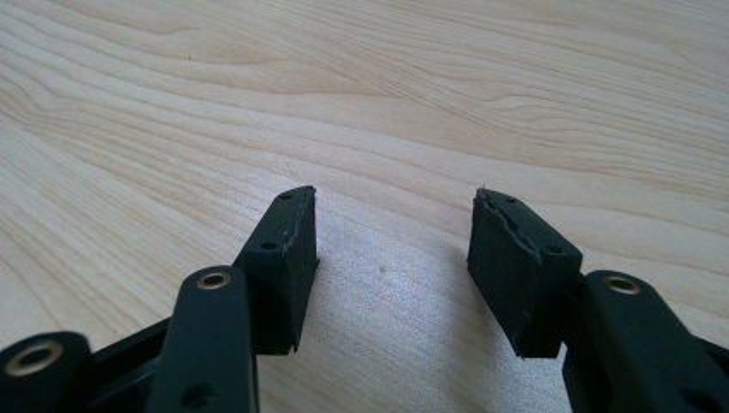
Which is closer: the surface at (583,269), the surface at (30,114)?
the surface at (583,269)
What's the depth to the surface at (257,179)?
0.126 metres
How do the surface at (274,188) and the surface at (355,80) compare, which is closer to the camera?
the surface at (274,188)
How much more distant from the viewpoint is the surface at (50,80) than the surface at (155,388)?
0.105 metres
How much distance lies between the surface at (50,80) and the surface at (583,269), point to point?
0.210 metres
